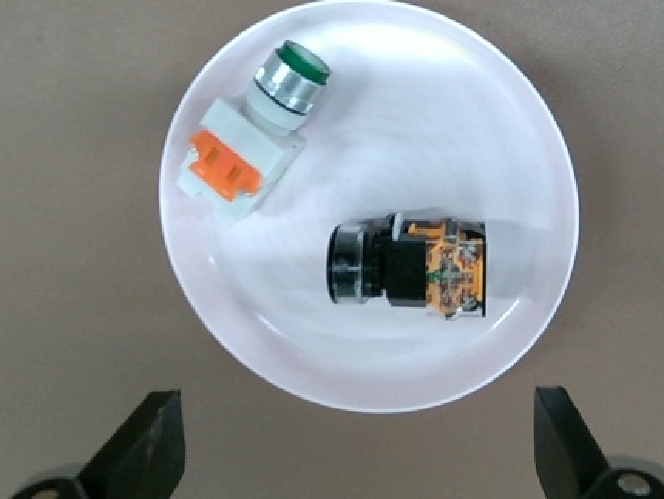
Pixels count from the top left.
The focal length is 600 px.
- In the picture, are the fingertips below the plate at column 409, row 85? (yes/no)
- Yes
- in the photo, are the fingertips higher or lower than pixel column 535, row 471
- Higher
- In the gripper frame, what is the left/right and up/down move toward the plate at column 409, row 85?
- 1.7 cm right, 8.9 cm up
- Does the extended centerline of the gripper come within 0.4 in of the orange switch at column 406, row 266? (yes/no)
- No
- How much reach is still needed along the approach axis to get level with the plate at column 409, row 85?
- 10.4 cm
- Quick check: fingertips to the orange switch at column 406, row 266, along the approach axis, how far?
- 8.5 cm
